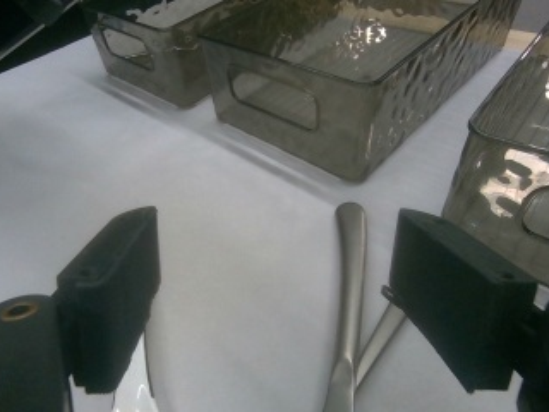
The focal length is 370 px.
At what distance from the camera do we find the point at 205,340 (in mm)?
193

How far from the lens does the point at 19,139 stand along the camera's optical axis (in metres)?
0.34

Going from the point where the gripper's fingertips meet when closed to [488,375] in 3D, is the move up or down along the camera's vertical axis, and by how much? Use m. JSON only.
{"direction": "down", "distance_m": 0.027}

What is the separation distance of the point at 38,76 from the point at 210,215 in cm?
34.2

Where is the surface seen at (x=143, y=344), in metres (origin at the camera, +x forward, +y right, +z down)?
(0.191, -0.069, 0.073)

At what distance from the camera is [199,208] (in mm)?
260

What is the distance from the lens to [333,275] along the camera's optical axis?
0.22m

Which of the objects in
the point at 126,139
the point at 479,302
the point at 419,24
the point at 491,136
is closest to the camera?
the point at 479,302

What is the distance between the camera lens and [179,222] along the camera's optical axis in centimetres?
25.2

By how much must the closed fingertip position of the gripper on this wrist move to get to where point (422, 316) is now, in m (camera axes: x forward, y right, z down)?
(-0.019, 0.037, 0.020)

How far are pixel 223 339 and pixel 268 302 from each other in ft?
0.10

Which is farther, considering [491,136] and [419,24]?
[419,24]

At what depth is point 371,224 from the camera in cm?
24.2

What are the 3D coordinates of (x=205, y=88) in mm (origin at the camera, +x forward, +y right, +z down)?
(353, -67, -112)

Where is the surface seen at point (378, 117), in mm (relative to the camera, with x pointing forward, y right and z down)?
(235, 63, -54)

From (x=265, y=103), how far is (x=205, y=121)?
73 millimetres

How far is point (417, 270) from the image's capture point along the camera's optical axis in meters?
0.10

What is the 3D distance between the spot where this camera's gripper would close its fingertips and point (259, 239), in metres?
0.13

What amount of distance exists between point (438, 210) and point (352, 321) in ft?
0.33

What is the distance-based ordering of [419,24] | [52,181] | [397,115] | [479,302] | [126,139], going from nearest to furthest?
1. [479,302]
2. [397,115]
3. [52,181]
4. [126,139]
5. [419,24]

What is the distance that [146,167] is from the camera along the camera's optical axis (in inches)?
11.63

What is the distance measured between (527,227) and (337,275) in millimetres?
94

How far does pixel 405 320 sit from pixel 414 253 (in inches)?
4.51

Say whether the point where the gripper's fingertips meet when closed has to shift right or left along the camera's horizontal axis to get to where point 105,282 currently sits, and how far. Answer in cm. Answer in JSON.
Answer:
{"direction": "left", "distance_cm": 2.9}

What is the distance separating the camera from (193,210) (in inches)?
10.18

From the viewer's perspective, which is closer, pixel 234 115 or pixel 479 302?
pixel 479 302

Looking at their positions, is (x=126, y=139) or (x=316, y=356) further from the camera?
(x=126, y=139)
